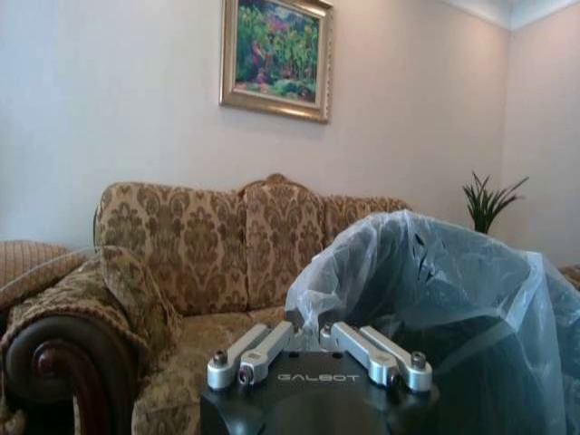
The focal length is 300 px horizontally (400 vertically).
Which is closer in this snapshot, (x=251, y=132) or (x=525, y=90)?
(x=251, y=132)

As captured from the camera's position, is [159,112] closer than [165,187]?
No

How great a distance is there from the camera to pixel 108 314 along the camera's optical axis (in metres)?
0.95

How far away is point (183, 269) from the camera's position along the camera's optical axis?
1.52 meters

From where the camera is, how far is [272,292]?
67.24 inches

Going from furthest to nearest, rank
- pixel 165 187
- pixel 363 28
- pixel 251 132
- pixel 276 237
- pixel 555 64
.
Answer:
pixel 555 64, pixel 363 28, pixel 251 132, pixel 276 237, pixel 165 187

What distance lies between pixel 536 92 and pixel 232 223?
10.465 ft

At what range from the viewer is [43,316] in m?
0.86

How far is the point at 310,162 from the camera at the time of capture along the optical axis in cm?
218.9

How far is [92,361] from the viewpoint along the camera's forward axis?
89.4cm

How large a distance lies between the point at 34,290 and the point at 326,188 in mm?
1729

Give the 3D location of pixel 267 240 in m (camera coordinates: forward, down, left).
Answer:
(1.745, 0.093, 0.142)

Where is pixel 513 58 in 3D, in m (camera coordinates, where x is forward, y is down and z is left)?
(3.073, -1.278, -2.351)

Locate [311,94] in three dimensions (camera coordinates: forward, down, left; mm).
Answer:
(2151, -686, -143)

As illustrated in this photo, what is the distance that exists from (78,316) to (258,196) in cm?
104.4

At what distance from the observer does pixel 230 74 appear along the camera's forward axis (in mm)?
1906

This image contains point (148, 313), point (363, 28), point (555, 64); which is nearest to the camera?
point (148, 313)

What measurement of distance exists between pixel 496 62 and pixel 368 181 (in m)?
1.90

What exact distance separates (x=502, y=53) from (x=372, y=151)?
75.15 inches

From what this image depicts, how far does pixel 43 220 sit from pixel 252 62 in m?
1.38

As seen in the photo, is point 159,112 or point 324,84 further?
point 324,84

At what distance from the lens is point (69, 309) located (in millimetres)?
887

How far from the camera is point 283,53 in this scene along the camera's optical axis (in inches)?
80.47
